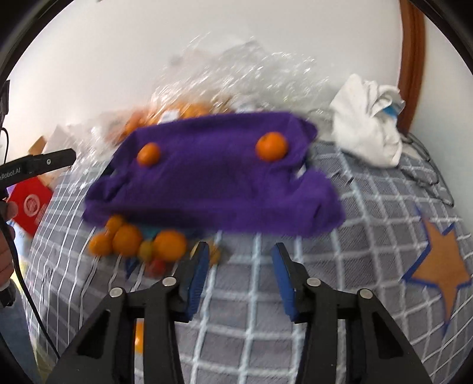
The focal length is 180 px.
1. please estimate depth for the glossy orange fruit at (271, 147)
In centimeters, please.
23 centimeters
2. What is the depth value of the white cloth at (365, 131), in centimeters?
20 centimeters
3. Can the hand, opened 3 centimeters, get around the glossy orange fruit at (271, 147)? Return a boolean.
False
